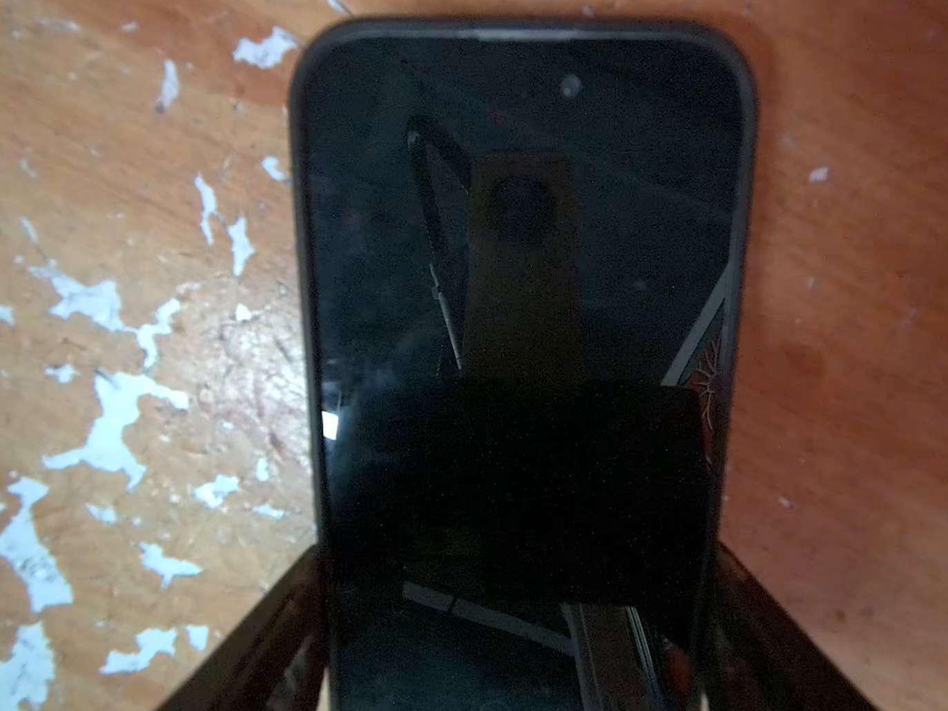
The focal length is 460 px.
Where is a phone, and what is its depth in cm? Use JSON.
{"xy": [527, 611], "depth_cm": 9.3}
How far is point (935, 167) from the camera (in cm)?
8.4
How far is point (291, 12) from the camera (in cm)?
8.5
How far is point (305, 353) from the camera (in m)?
0.089
